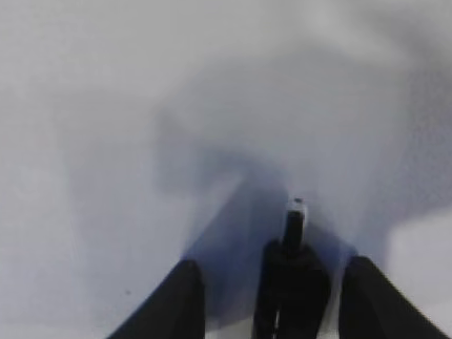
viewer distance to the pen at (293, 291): 11 cm.
